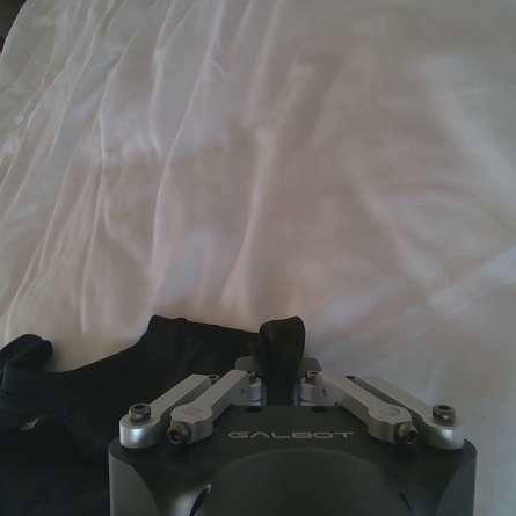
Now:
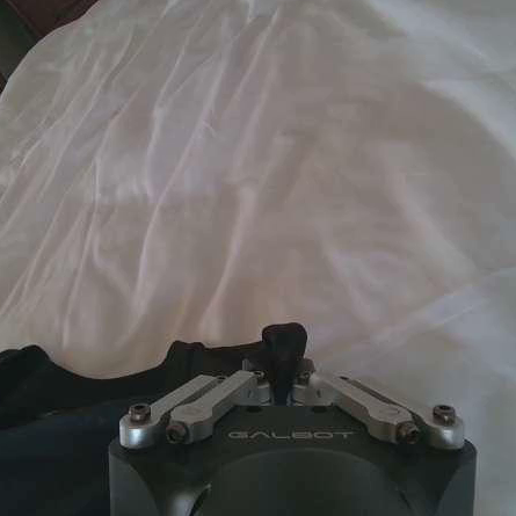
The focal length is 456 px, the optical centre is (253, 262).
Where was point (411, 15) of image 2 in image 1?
out of view
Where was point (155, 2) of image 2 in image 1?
out of view
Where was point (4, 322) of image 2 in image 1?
[23, 300]
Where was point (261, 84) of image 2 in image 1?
[271, 6]
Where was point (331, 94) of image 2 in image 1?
[354, 7]
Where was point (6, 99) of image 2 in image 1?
[4, 61]
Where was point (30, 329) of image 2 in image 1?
[48, 307]
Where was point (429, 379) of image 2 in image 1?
[507, 349]
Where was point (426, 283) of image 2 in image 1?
[494, 228]
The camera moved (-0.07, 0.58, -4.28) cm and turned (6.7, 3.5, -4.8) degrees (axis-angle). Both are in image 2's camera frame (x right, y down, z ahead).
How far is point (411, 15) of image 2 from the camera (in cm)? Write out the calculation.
Match in image 1: out of view, so can't triangulate
Depth ≈ 40.0 cm
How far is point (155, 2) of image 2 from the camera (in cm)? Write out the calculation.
Match in image 1: out of view, so can't triangulate
Depth ≈ 92.1 cm
